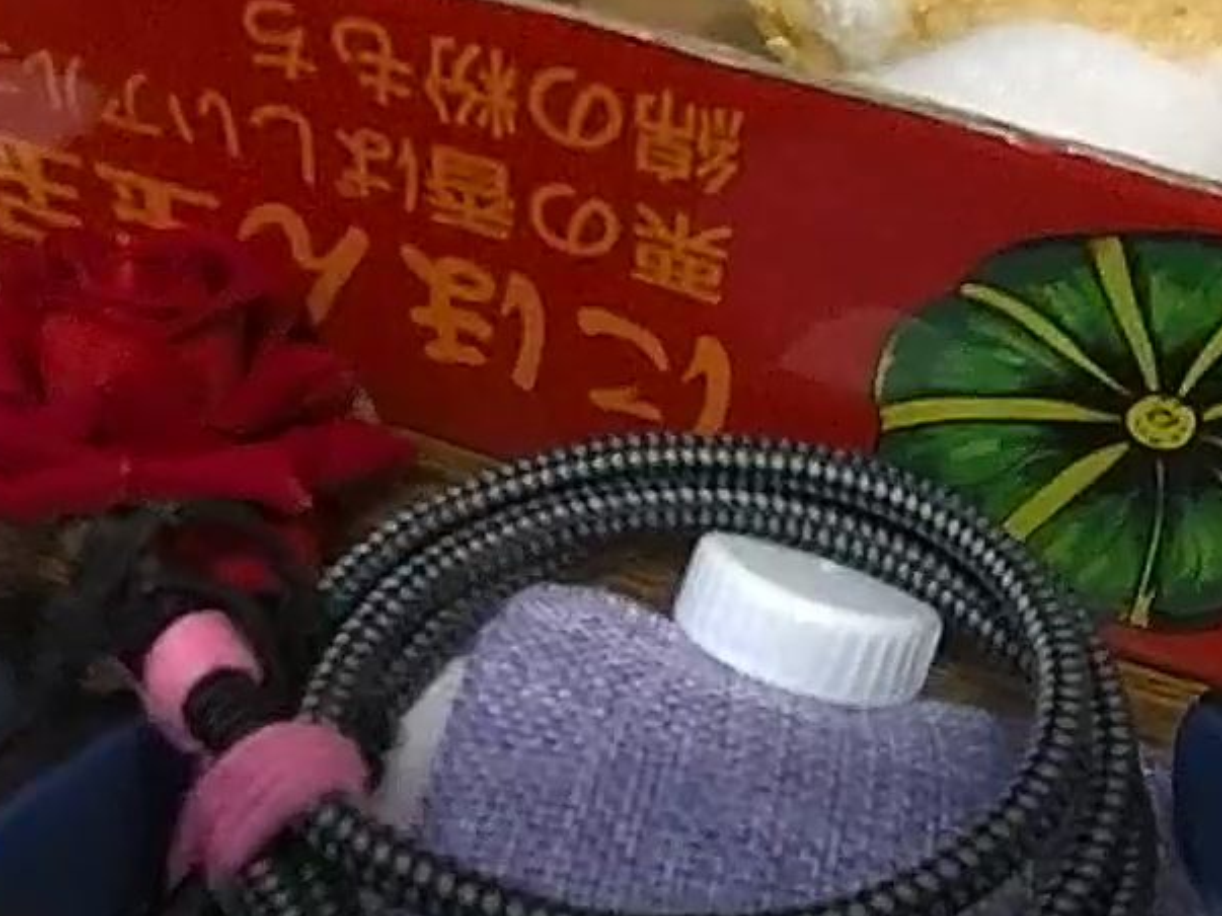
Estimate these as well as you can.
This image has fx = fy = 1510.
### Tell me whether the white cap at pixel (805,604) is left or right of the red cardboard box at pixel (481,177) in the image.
right

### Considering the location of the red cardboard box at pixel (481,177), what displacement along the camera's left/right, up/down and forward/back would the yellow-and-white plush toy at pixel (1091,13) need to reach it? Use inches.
3.1 inches to the left / 1.1 inches down / 1.5 inches back

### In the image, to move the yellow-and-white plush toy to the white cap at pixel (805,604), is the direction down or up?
down

